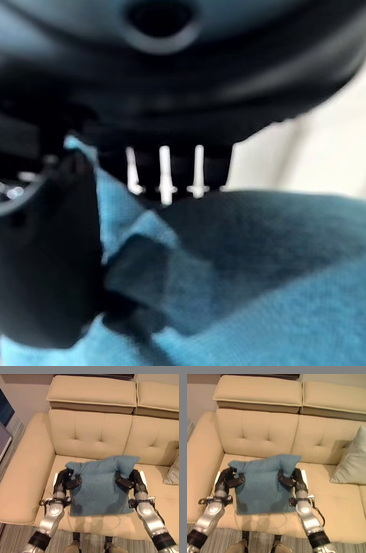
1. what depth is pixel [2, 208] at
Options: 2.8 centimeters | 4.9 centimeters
4.9 centimeters
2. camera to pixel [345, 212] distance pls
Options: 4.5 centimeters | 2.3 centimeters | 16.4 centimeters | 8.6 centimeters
8.6 centimeters
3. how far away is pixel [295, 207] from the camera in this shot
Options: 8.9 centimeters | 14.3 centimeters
8.9 centimeters
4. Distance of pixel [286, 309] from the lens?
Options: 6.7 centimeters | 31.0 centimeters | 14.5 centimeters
6.7 centimeters
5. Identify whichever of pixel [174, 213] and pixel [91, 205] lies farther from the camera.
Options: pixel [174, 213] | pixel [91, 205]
pixel [174, 213]
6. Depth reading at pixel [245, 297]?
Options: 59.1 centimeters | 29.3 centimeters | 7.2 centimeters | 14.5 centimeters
7.2 centimeters
